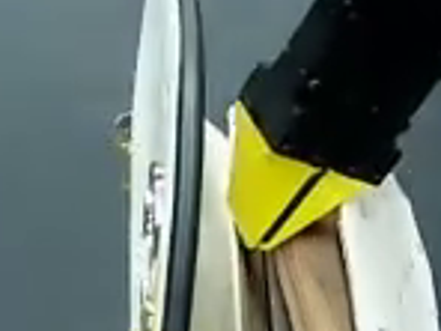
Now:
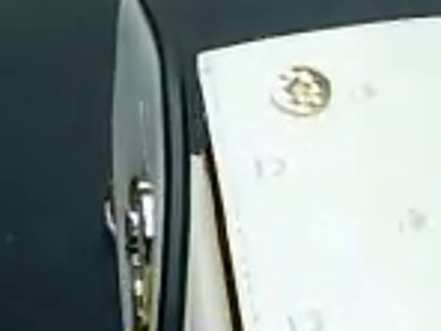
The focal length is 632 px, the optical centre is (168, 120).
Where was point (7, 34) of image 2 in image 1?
[83, 194]
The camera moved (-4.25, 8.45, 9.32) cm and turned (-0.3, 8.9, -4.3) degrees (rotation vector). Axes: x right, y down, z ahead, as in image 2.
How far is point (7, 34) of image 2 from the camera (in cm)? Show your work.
Same point in image 1: (83, 194)
Lens distortion: too large to triangulate
Estimated depth: about 31.4 cm
